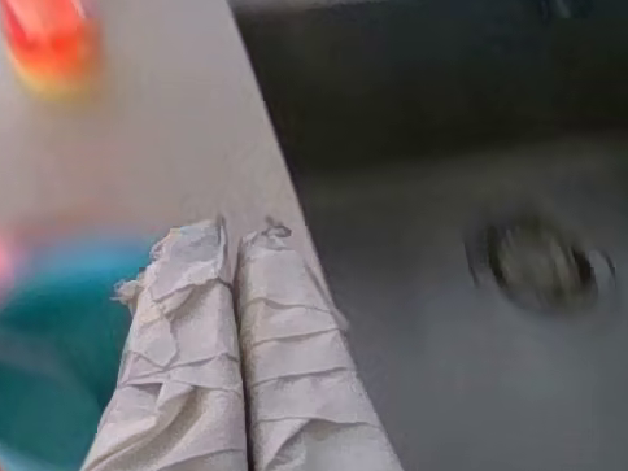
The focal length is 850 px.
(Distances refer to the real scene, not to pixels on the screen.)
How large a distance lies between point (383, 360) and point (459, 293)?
0.098m

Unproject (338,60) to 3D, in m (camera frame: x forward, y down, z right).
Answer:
(0.666, -0.133, 0.014)

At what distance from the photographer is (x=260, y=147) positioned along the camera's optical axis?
1.597 feet

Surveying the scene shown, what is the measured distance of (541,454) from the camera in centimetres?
64.5

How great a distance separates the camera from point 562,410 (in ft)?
2.206

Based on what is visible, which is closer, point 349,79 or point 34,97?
point 34,97

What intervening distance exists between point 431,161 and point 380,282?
130 mm

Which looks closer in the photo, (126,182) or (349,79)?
(126,182)

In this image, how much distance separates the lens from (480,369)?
0.685 meters

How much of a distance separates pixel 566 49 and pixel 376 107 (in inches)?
5.98

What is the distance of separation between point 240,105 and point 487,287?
319 mm

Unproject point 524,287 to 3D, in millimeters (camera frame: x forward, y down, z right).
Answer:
(743, 44, 168)

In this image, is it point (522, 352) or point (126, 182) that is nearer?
point (126, 182)

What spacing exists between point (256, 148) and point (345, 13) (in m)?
0.194

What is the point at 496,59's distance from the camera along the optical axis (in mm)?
713

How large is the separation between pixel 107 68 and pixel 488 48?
0.325m

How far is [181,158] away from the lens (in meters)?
0.472

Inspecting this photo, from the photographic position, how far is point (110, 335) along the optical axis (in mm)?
369

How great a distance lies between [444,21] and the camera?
2.196 feet

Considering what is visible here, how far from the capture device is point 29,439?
1.071 feet

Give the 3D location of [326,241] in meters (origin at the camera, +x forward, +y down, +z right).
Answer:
(0.739, 0.006, 0.007)
